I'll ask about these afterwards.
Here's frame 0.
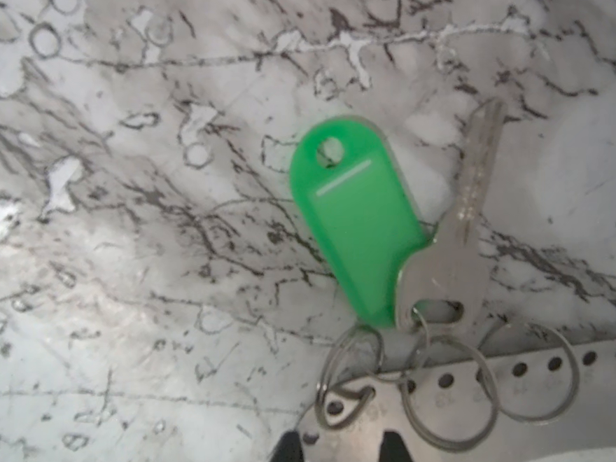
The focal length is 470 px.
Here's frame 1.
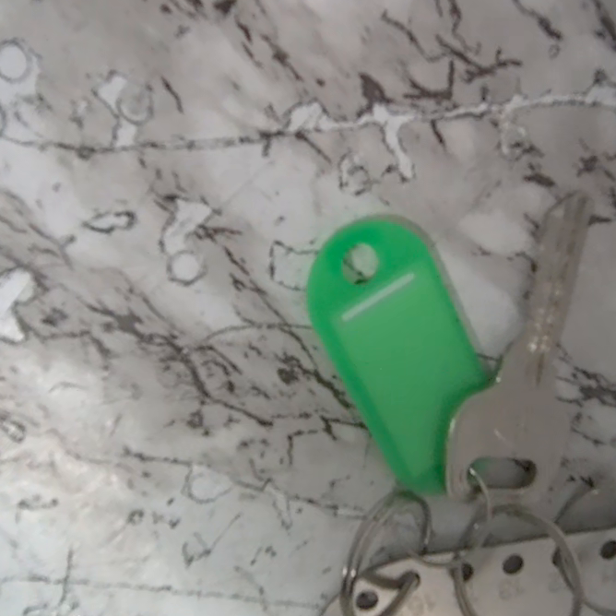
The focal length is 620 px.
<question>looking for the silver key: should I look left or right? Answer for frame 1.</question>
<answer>right</answer>
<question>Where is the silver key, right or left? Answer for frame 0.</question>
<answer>right</answer>
